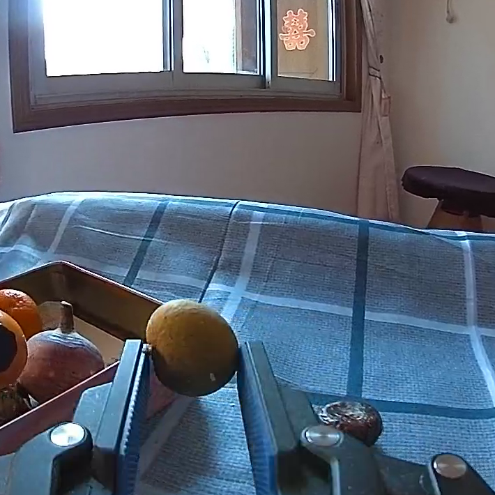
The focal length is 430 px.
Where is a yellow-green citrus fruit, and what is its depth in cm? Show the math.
Pixel: (194, 357)
Edges: (176, 299), (209, 393)
Span in pixels = √((209 − 176)² + (393 − 299)²) = 100 px
Real span ≈ 2.8 cm
Depth = focal length × real span / span in pixels = 430 × 2.8 / 100 = 12.0 cm
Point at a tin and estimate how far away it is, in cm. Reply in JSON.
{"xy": [74, 282], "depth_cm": 34.1}
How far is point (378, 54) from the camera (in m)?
2.048
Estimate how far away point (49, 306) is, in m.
0.344
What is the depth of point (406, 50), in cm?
209.5
